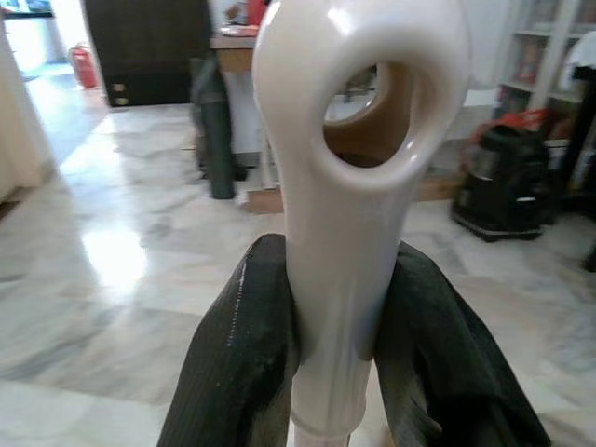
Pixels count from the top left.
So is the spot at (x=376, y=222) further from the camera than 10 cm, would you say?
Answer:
No.
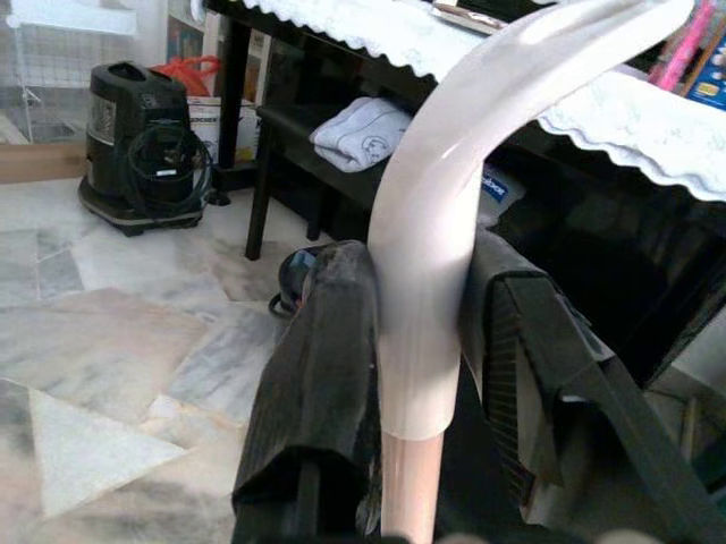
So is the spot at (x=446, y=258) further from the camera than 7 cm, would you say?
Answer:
Yes.
